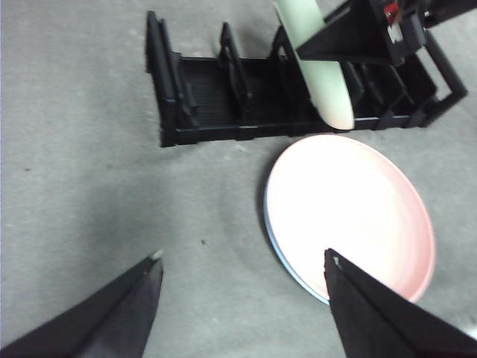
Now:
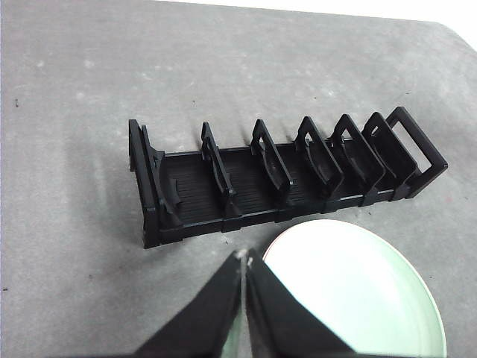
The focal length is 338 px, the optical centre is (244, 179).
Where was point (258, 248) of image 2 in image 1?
[270, 158]
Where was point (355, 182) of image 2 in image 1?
[370, 105]
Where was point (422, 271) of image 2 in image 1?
[426, 194]
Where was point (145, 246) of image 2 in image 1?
[162, 145]
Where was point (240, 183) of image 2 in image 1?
[256, 94]
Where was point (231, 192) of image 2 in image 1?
[249, 95]
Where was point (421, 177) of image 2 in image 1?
[439, 106]
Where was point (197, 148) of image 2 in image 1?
[214, 55]
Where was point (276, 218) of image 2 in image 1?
[289, 133]
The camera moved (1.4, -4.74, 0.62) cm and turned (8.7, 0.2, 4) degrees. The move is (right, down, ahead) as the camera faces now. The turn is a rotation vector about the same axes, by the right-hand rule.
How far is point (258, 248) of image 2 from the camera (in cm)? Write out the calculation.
In image 1: (270, 158)
Lens distortion: small
With the camera's turn undone = (270, 158) rotated by (-8.7, -0.2, -4) degrees = (269, 208)
Disparity in y = 208 - 248 = -40 px
Pixels from centre = 208 - 179 = 29 px
Depth = (focal length × move down - pixels from centre × move ahead) / disparity = (338 × (-4.74) - 29 × 0.62) / (-40) = (-1602.12 - 17.98) / (-40) = -1620.1 / (-40) = 40.5 cm
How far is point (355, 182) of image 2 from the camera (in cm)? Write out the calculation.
In image 1: (370, 105)
Lens distortion: small
With the camera's turn undone = (370, 105) rotated by (-8.7, -0.2, -4) degrees = (362, 149)
Disparity in y = 149 - 182 = -33 px
Pixels from centre = 149 - 179 = -30 px
Depth = (focal length × move down - pixels from centre × move ahead) / disparity = (338 × (-4.74) - (-30) × 0.62) / (-33) = (-1602.12 - (-18.6)) / (-33) = -1583.52 / (-33) = 48.0 cm
